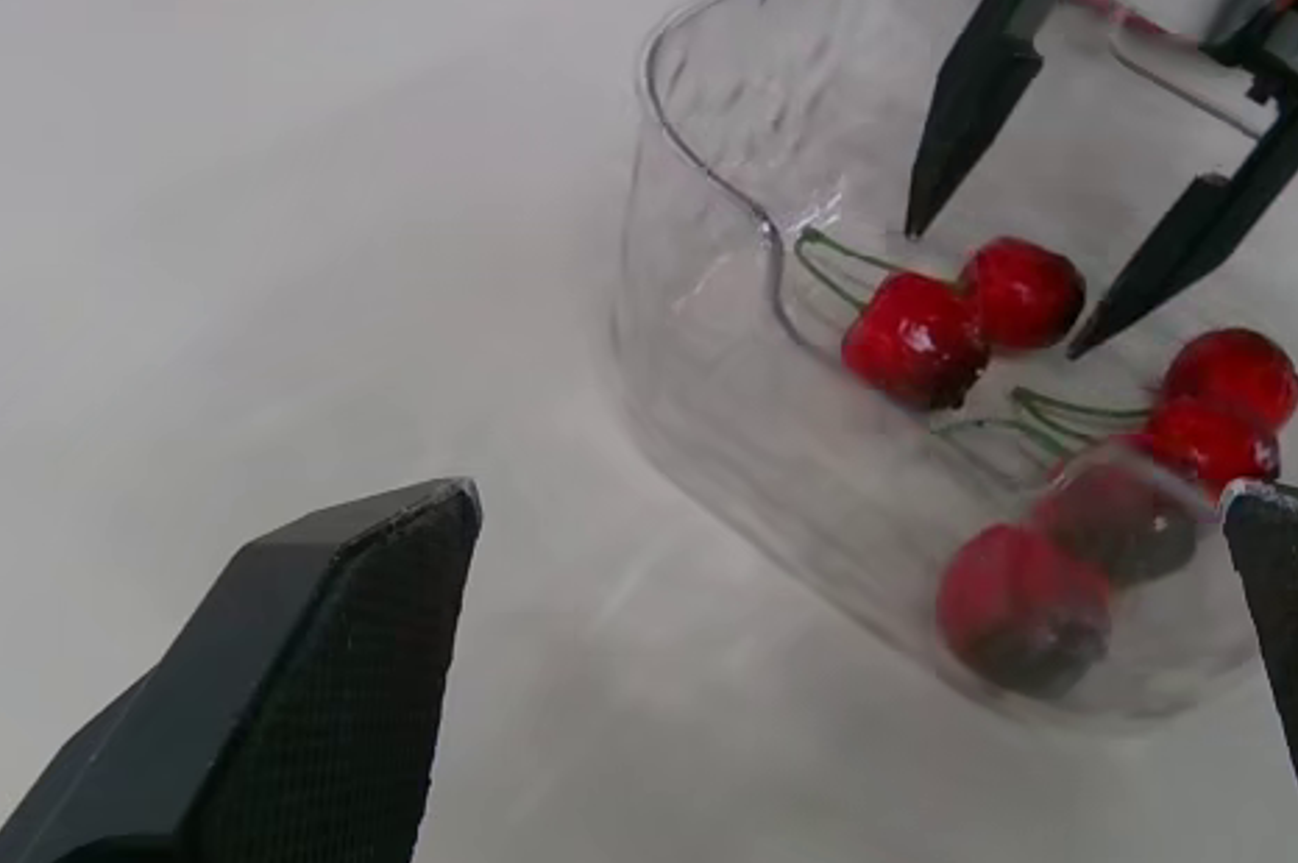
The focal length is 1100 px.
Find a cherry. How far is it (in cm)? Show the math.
Pixel: (1026, 293)
Edge pixels: (996, 241), (1054, 340)
Size in the image = sqrt((1054 - 996)^2 + (340 - 241)^2) = 115 px
True size: about 2.7 cm
Distance from the camera = focal length * true size / size in the image = 1100 * 2.7 / 115 = 25.8 cm
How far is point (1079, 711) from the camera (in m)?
0.213
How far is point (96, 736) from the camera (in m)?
0.061
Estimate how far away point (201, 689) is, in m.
0.063
